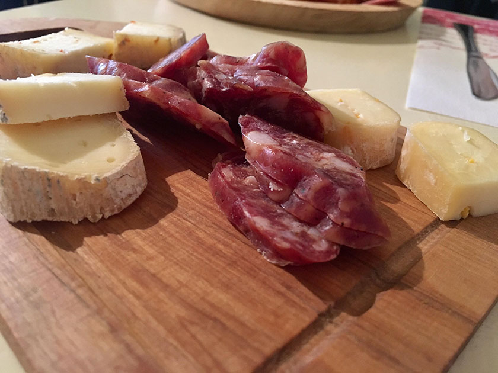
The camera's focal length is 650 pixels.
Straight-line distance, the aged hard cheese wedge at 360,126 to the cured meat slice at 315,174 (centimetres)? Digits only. 4.9
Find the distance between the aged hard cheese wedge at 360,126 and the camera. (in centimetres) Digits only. 25.5
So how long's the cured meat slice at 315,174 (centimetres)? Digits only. 6.4
